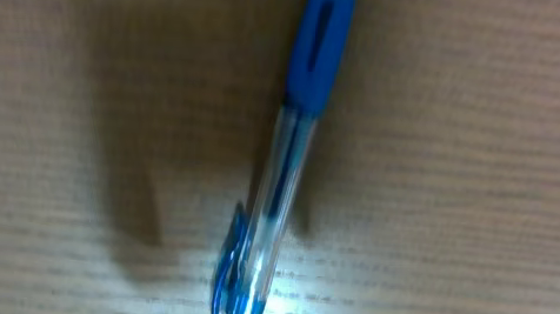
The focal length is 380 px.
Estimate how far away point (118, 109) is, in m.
0.102
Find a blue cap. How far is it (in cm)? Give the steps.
Position in the image: (327, 15)
Opposite edges: (294, 44), (340, 58)
Apparent span = √((340 - 294)² + (58 - 44)²) = 48 px
True span ≈ 1.2 cm
Depth = focal length · true span / apparent span = 380 · 1.2 / 48 = 9.5 cm
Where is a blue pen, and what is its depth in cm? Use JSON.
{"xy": [244, 274], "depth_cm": 11.5}
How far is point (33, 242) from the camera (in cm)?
11.3
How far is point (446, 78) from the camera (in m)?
0.104
